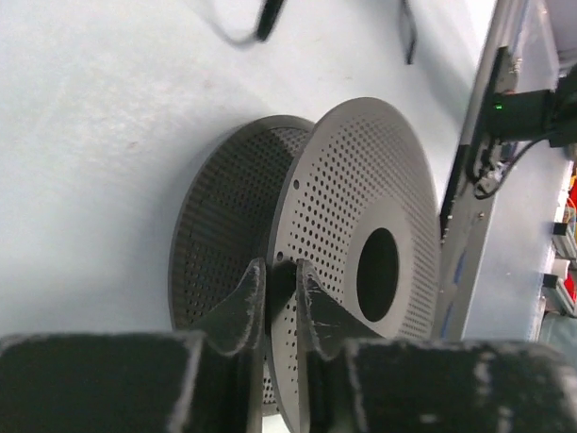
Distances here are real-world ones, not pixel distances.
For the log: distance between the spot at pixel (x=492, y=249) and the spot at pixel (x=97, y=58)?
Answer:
56.7 centimeters
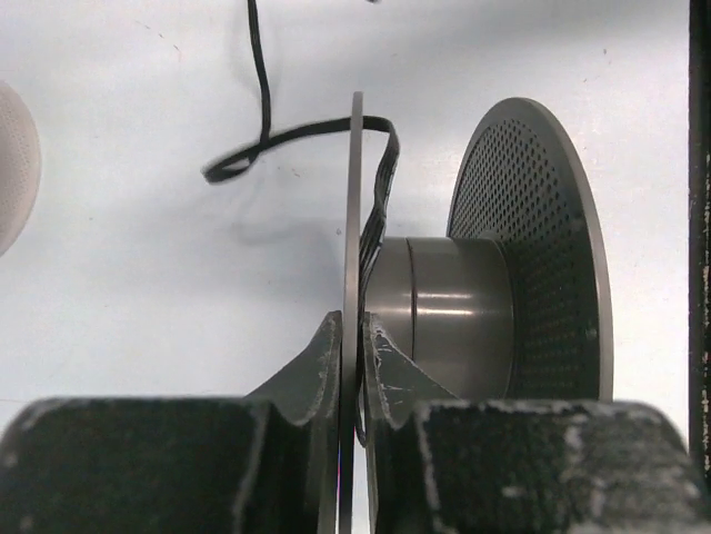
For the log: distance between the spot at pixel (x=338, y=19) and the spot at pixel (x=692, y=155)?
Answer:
28.2 centimeters
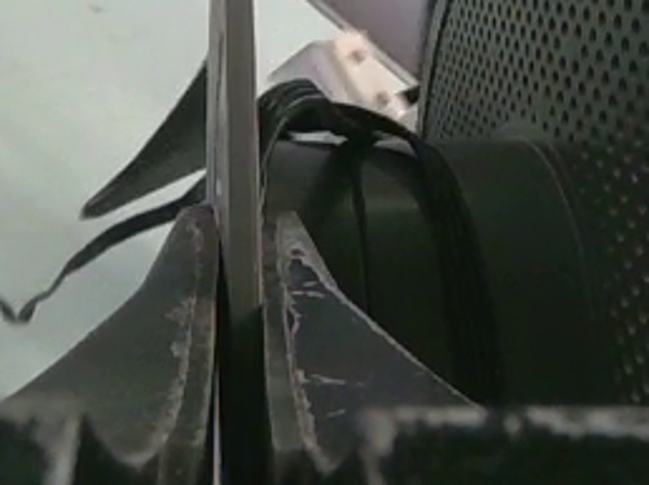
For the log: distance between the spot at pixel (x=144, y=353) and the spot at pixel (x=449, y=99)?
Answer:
16.4 centimeters
